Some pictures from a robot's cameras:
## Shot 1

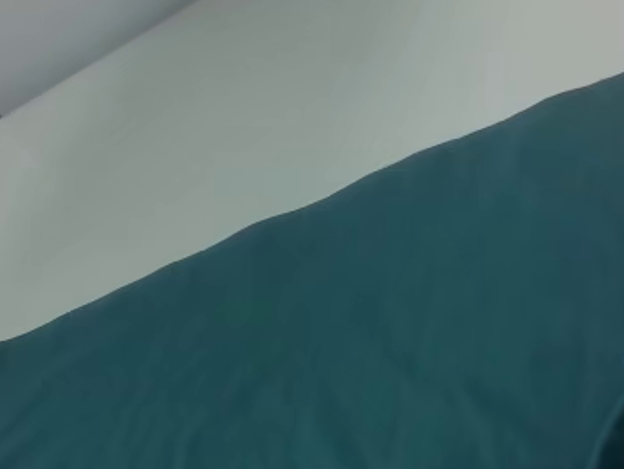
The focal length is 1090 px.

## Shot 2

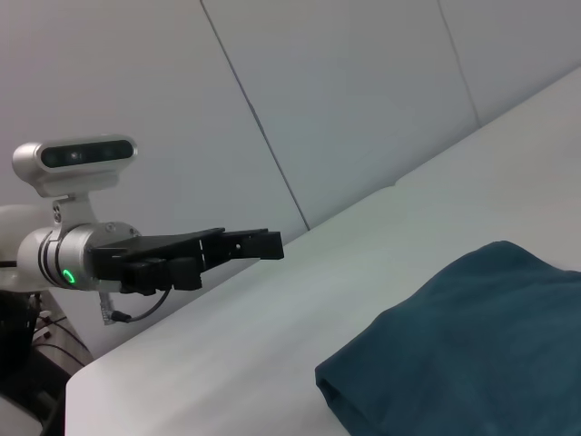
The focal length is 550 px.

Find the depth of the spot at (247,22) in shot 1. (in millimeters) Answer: 909
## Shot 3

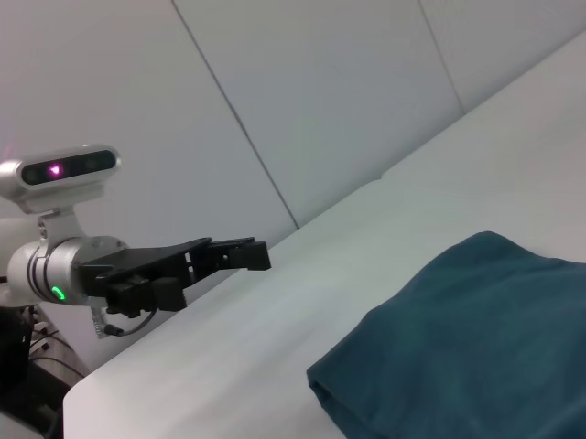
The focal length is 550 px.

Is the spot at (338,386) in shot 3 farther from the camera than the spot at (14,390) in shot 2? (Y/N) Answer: N
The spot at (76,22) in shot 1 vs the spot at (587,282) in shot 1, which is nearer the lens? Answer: spot at (587,282) in shot 1
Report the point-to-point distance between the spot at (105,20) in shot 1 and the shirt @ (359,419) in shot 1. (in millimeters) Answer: 742
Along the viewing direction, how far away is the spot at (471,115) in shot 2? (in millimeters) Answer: 1018
